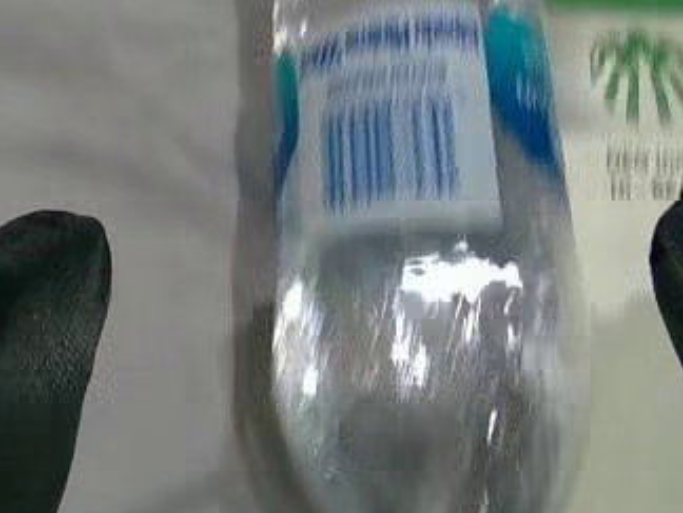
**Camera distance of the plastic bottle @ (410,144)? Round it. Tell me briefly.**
13 centimetres from the camera.

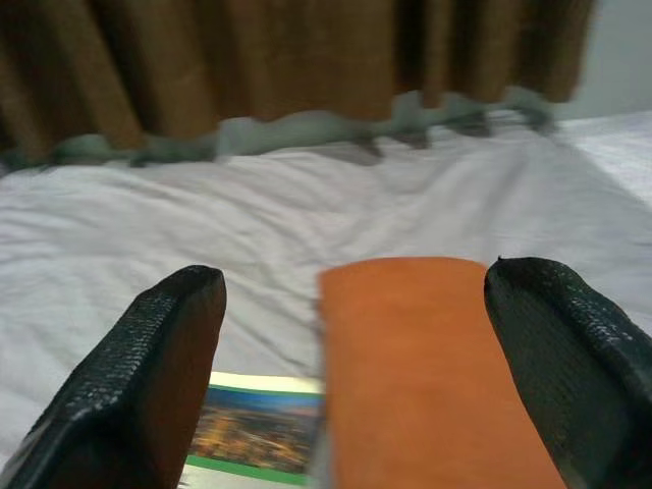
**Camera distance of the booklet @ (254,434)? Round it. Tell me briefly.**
41 centimetres from the camera.

